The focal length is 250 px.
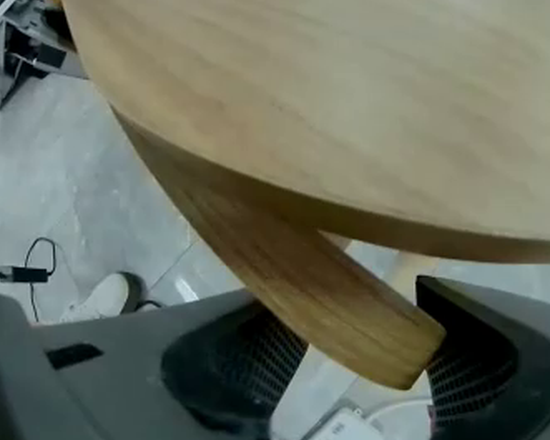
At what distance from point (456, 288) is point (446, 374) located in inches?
1.28

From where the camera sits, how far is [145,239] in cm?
58.8

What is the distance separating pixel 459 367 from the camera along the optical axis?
0.064 m

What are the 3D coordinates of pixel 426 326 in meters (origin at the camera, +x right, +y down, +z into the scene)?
(0.040, 0.033, 0.063)

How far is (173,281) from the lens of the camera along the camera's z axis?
539mm

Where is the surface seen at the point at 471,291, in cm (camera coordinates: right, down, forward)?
(6.3, 2.8, 6.9)

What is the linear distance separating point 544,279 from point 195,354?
582mm

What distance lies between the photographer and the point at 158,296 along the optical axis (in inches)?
21.25

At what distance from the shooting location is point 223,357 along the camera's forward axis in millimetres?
70

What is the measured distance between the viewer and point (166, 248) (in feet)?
1.854

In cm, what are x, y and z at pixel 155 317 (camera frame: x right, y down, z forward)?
(-3.6, 2.9, 7.5)

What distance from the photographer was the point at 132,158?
68.2 centimetres

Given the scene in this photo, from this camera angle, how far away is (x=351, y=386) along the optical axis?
0.394 meters

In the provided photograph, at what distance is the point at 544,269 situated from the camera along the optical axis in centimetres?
31.4
